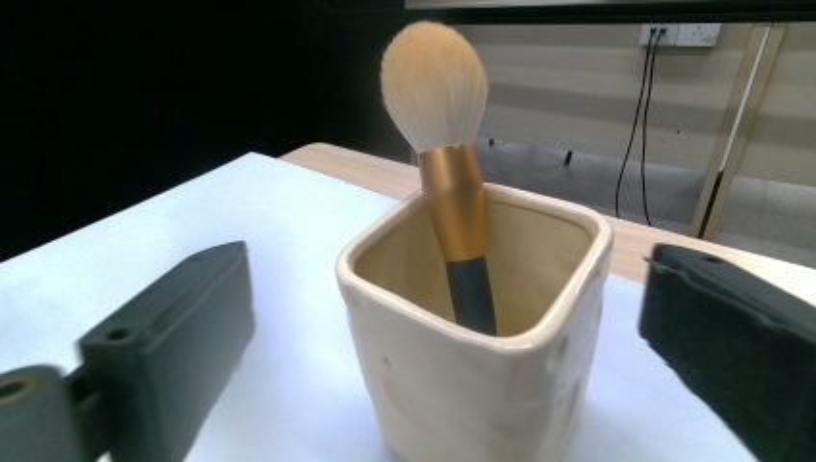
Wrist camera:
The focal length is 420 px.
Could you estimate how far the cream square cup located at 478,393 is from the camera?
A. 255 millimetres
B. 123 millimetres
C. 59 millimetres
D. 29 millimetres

B

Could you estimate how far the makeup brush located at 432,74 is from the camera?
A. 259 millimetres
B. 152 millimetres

B

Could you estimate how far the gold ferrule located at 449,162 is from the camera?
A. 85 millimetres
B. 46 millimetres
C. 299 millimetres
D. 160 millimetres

D

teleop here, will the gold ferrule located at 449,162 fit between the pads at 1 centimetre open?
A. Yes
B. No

B

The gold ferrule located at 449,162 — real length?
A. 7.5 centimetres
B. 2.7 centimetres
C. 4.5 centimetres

C

